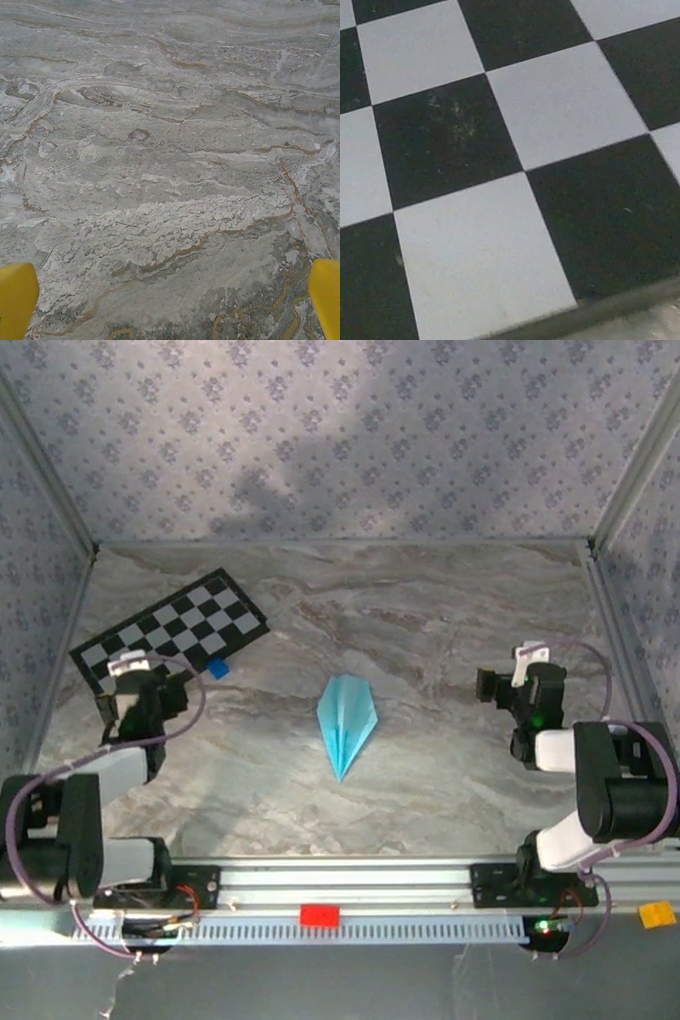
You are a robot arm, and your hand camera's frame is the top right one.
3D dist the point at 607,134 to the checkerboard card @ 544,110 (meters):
0.02
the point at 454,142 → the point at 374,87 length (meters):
0.04
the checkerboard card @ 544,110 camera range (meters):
0.15
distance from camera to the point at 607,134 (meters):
0.14
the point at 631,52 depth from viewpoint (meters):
0.16
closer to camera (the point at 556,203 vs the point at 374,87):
point at 556,203
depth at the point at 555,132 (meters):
0.14
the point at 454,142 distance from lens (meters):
0.14
